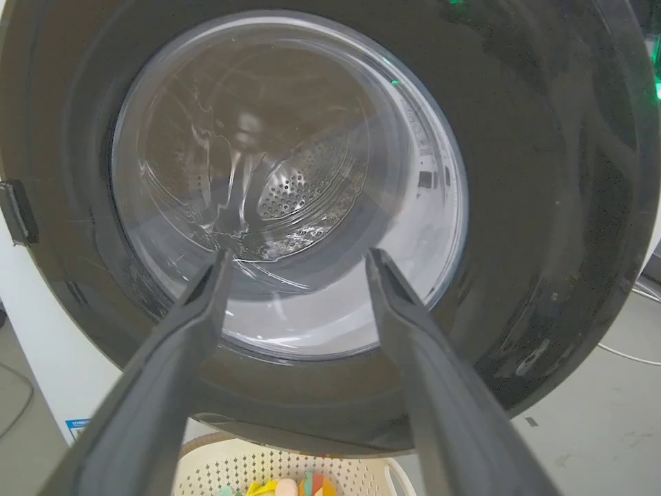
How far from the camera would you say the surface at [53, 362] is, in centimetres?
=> The surface at [53, 362] sits about 39.6 centimetres away.
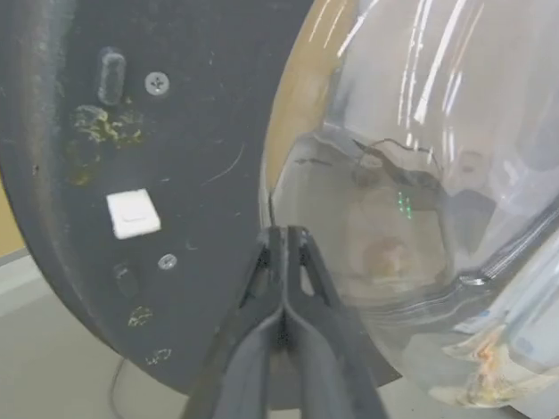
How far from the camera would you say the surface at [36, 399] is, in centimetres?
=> The surface at [36, 399] sits about 62.0 centimetres away.
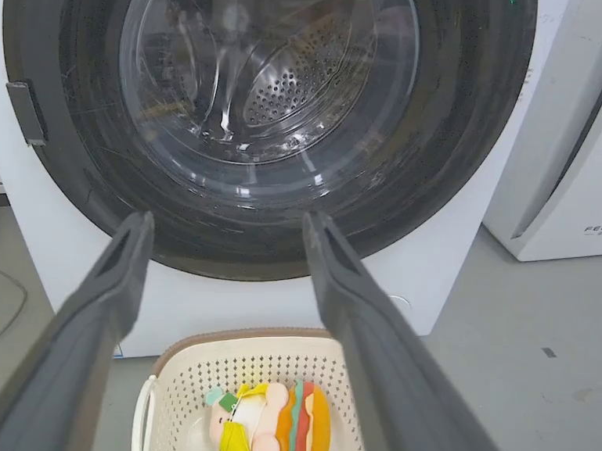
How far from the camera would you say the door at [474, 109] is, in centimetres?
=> The door at [474, 109] sits about 41.1 centimetres away.
